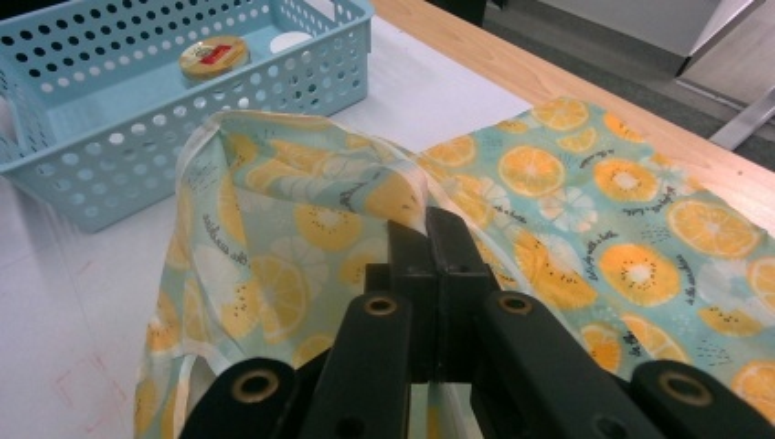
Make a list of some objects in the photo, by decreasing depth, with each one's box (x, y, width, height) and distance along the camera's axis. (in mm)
- round yellow container: [179, 35, 71, 47], 399 mm
- blue plastic basket: [0, 0, 373, 232], 397 mm

